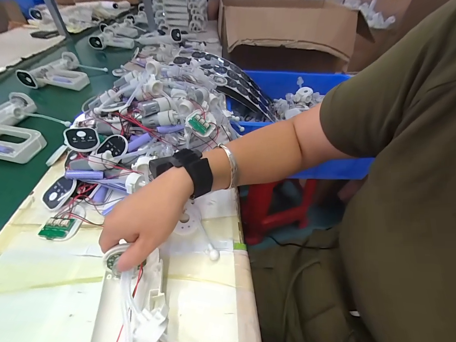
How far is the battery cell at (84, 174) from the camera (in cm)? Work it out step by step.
Endpoints: (64, 174), (103, 175)
True size ≈ 6.2 cm
Apparent size = √((103 − 64)² + (175 − 174)²) = 39 px
Focal length ≈ 210 px
Depth = focal length × true size / apparent size = 210 × 6.2 / 39 = 33.4 cm
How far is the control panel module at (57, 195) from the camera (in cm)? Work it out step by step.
Endpoints: (75, 179), (48, 209)
True size ≈ 6.3 cm
Apparent size = √((75 − 48)² + (209 − 179)²) = 40 px
Depth = focal length × true size / apparent size = 210 × 6.3 / 40 = 33.1 cm
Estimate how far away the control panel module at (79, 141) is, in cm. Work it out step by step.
Endpoints: (64, 140), (99, 139)
True size ≈ 6.3 cm
Apparent size = √((99 − 64)² + (140 − 139)²) = 35 px
Depth = focal length × true size / apparent size = 210 × 6.3 / 35 = 37.8 cm
